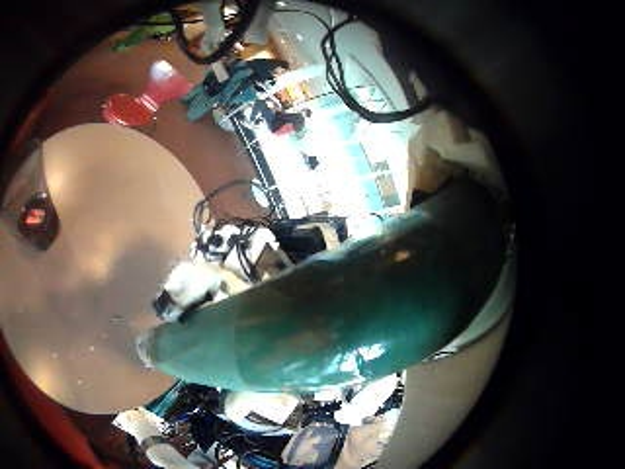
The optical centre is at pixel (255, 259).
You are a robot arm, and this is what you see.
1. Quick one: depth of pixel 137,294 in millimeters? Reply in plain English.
Roughly 323 mm from the viewpoint.
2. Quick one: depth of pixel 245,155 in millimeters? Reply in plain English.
Roughly 2547 mm from the viewpoint.
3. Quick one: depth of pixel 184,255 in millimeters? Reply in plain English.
Roughly 468 mm from the viewpoint.
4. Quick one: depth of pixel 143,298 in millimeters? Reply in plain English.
Roughly 335 mm from the viewpoint.
